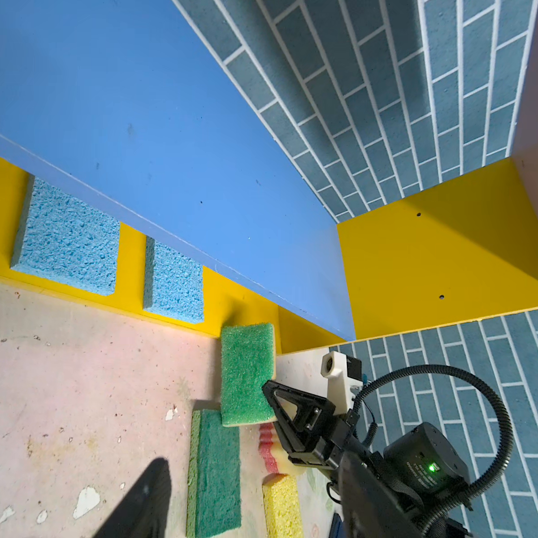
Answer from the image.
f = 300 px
Prompt: If a person has spotted the green-backed sponge at pixel <247, 342>, is looking rightward in the picture the right advice for finding the light blue sponge at pixel <67, 238>?
Response: no

Prompt: Starting your eye at the green-backed sponge at pixel <247, 342> in the image and moving it to the light blue sponge at pixel <67, 238>, does your gaze move left or right?
Response: left

Prompt: A rangefinder aimed at the light blue sponge at pixel <67, 238> accidentally measured the green-backed sponge at pixel <247, 342> instead. Is the resulting reading for the light blue sponge at pixel <67, 238> too low or too high?
Response: too high

Prompt: Assuming the light blue sponge at pixel <67, 238> and the green-backed sponge at pixel <247, 342> were identical in real size, which would cover fewer pixels, the light blue sponge at pixel <67, 238> or the green-backed sponge at pixel <247, 342>?
Response: the green-backed sponge

